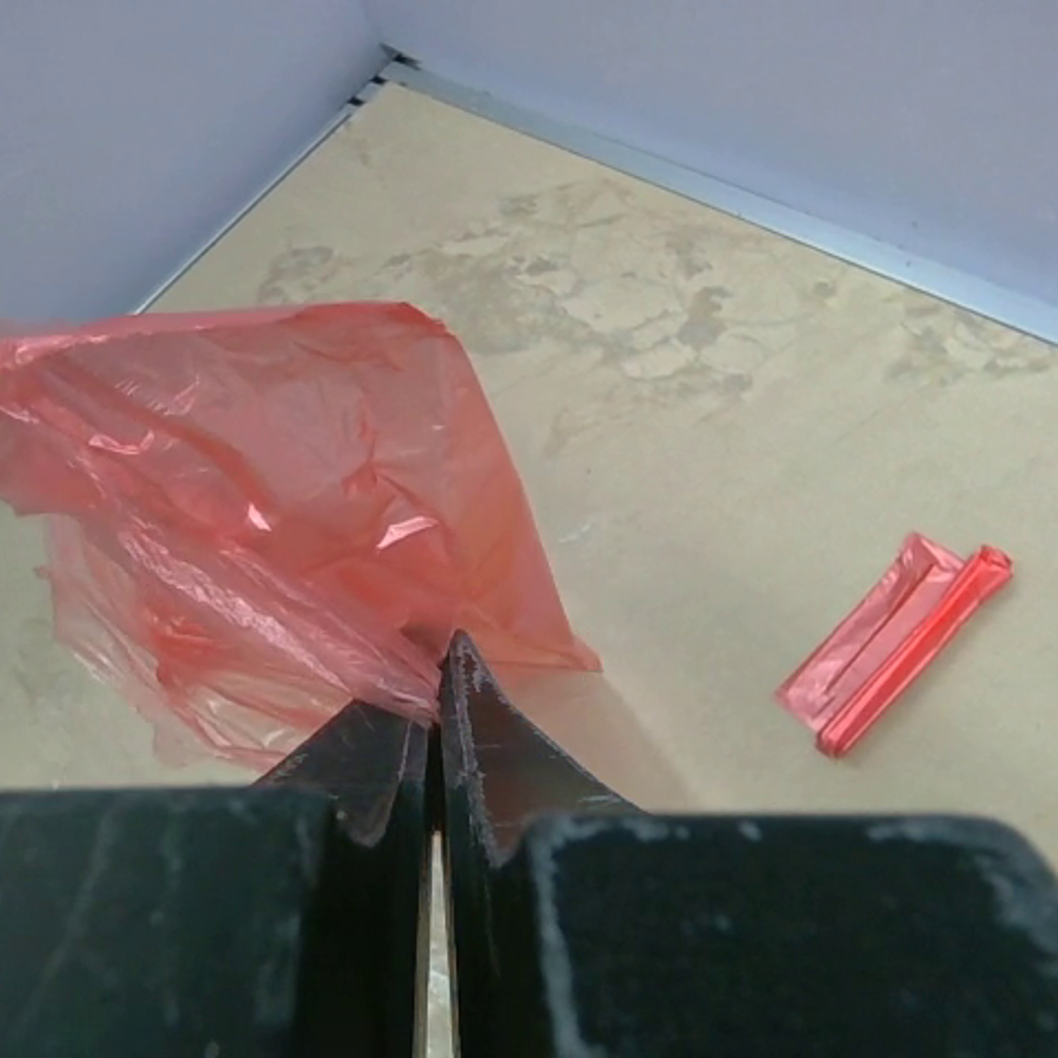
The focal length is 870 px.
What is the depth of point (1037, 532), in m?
0.414
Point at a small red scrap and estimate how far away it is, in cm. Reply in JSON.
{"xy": [929, 589], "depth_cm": 41.6}
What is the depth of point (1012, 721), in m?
0.382
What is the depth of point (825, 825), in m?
0.033
